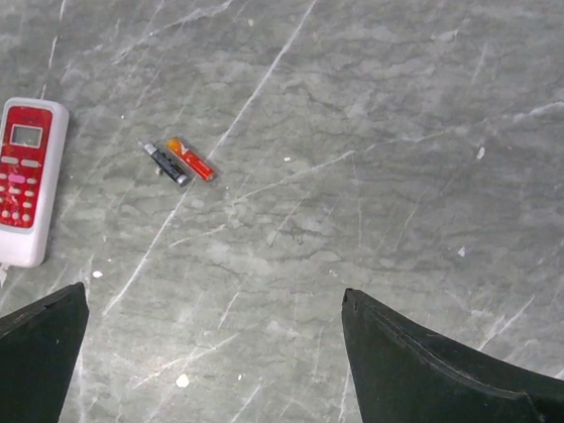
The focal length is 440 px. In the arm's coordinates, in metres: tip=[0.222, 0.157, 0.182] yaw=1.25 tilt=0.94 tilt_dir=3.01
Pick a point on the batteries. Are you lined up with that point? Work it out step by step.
Batteries: at (197, 166)
Spot straight below the gripper: (280, 276)
Gap right in the picture ~ -0.060 m
Gap up in the picture ~ 0.081 m
Picture right, in the arm's axes = (cos(yaw), sin(yaw)) = (cos(1.25), sin(1.25)) = (0.315, 0.949)
Picture up, in the arm's axes = (-sin(yaw), cos(yaw)) = (-0.949, 0.315)
Move = gap right * picture right + gap up * picture up = -0.060 * (0.315, 0.949) + 0.081 * (-0.949, 0.315) = (-0.096, -0.031) m
New position = tip + move = (0.222, 0.157) + (-0.096, -0.031) = (0.126, 0.126) m
Distance to move = sqrt((-0.096)**2 + (-0.031)**2) = 0.101 m
Lined up (within 0.02 m)? 0.101 >= 0.02, so no
